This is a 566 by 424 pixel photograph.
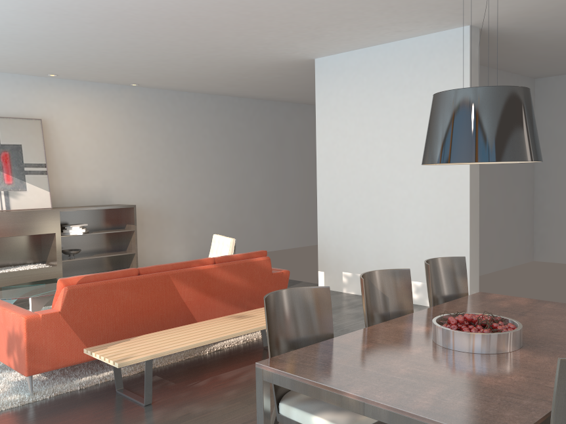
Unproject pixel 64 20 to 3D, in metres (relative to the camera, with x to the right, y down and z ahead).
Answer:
(-2.16, -1.90, 5.75)

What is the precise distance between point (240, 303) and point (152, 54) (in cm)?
370

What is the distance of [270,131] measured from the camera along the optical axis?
12140 mm

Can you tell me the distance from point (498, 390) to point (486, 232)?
7111mm

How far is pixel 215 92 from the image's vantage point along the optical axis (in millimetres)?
10830

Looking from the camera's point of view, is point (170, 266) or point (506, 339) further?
point (170, 266)

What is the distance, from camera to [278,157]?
1234 centimetres

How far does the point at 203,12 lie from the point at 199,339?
10.3 ft

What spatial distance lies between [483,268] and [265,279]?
4686 millimetres

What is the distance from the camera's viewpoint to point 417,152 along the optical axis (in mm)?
6865

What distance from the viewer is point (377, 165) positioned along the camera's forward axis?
7273mm

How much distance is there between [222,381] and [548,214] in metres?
7.58

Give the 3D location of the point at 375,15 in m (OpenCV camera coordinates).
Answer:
(0.93, -1.96, 5.84)

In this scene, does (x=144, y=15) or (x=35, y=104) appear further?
(x=35, y=104)

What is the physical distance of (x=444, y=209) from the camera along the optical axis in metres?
6.65

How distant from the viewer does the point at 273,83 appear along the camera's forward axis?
985 centimetres

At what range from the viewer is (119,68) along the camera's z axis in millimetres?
8273

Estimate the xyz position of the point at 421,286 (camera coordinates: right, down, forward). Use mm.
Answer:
(1645, 883, 6921)

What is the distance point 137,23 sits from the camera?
5.91 metres

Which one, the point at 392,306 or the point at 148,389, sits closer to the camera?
the point at 392,306

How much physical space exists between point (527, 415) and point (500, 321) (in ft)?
3.29

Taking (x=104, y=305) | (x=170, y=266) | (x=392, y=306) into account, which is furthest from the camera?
(x=170, y=266)

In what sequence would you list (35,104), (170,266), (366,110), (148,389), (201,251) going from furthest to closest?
1. (201,251)
2. (35,104)
3. (366,110)
4. (170,266)
5. (148,389)
